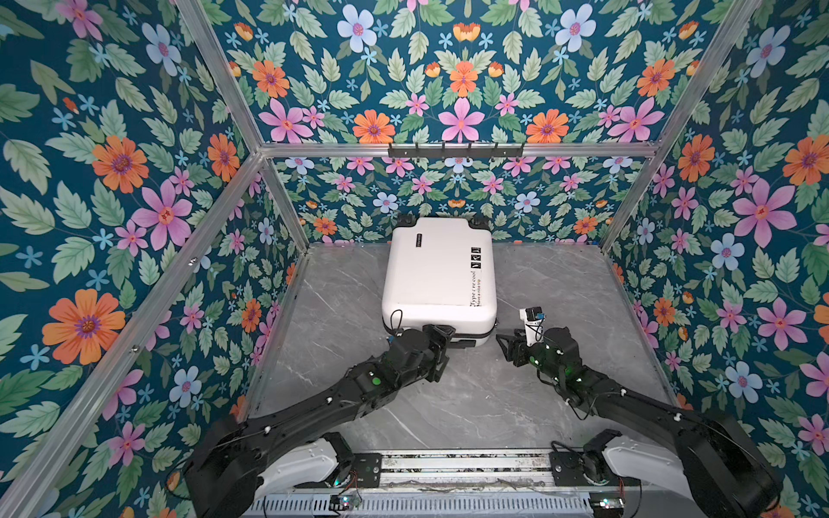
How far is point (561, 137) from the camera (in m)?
0.935
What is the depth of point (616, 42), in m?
0.745
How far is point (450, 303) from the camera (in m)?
0.806
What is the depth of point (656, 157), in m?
0.950
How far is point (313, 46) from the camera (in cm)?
75.2
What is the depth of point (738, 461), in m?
0.442
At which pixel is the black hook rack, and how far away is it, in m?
(416, 152), 0.933 m
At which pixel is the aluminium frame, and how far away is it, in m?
(141, 316), 0.574 m
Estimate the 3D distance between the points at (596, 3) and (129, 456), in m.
1.298
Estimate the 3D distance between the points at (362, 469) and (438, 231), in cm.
65.3
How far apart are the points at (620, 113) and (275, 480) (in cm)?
115.0
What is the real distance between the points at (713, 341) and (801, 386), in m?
0.197
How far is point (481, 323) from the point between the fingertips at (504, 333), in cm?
8.7
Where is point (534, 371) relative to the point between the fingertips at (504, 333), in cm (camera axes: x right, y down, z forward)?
9.4, 11.9, 4.5
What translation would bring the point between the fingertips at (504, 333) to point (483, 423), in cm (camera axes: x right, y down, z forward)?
-6.3, 22.8, -3.8
